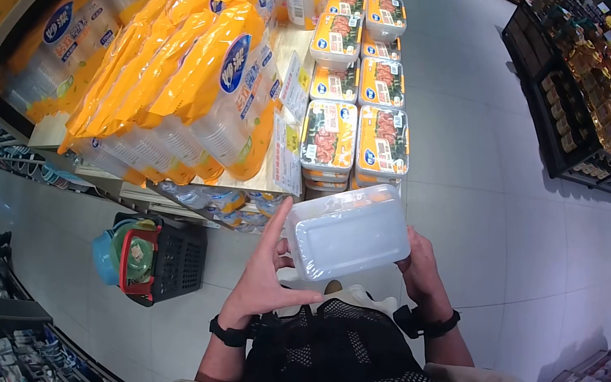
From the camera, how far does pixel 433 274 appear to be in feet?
1.05

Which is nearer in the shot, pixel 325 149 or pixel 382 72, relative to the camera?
pixel 325 149

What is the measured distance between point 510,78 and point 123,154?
2886 millimetres

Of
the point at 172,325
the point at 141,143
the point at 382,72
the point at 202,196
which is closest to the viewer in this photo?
the point at 141,143

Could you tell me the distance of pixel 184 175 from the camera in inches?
20.31

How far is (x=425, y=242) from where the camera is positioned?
351mm

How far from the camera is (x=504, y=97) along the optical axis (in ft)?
5.42

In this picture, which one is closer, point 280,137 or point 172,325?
point 280,137

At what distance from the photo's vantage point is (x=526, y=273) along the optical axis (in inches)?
55.39

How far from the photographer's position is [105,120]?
0.31 meters

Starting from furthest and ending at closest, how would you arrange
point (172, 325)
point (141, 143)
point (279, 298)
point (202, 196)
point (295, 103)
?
point (172, 325)
point (202, 196)
point (295, 103)
point (141, 143)
point (279, 298)

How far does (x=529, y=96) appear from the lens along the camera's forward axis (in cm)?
164.9

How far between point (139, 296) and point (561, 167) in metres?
2.94

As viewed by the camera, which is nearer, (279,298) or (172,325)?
(279,298)

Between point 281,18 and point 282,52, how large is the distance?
0.512ft

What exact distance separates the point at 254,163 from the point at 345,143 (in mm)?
200

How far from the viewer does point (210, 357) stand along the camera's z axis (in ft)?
1.03

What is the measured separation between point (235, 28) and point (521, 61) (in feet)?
9.71

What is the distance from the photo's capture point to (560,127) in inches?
50.51

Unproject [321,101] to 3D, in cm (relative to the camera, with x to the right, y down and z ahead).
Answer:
(3.6, -21.1, 58.2)

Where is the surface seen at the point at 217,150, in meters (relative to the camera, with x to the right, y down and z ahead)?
(-0.152, -0.068, 0.420)

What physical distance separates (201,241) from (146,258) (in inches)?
18.99

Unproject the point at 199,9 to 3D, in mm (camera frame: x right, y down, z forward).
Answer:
(-222, -358, 385)
